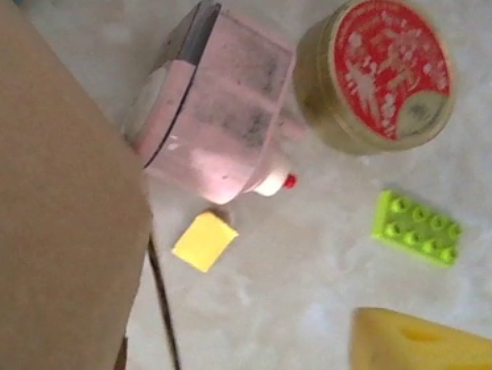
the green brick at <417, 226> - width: 3 cm
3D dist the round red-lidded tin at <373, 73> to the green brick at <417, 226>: 11 cm
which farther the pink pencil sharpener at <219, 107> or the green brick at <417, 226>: the green brick
